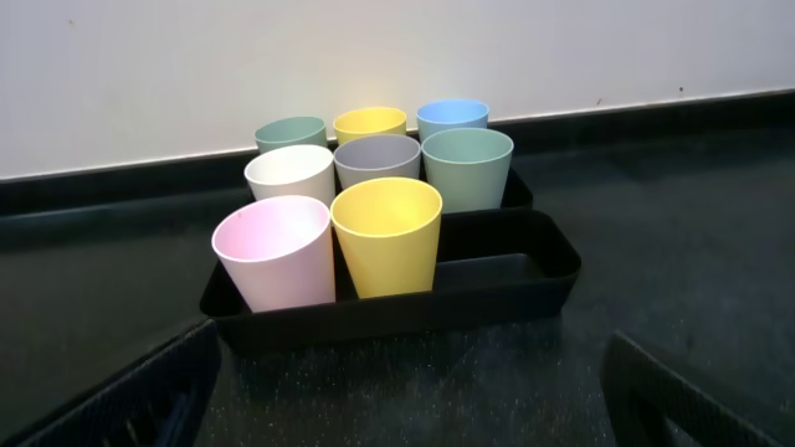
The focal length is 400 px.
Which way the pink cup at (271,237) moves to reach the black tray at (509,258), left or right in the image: right.
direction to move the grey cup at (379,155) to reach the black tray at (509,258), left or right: right
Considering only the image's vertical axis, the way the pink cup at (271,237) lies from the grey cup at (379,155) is down.
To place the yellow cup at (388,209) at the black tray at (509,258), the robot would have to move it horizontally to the right in the image.
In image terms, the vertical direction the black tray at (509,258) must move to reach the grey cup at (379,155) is up.
